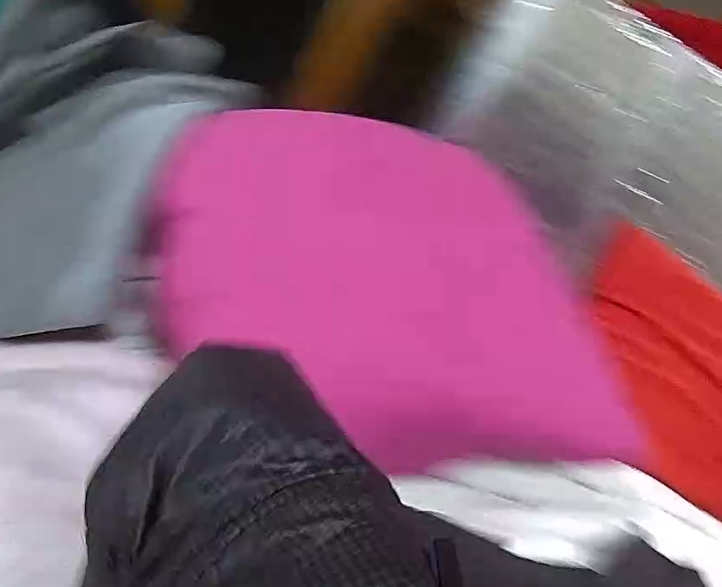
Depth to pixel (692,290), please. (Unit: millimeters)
748 millimeters
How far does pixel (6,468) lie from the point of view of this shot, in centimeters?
24.4 centimeters
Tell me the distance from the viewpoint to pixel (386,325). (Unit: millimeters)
336 millimeters
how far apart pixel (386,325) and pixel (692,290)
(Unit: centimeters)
66.7 centimeters
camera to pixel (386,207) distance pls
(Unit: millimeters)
395 millimeters
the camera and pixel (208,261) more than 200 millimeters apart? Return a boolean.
true
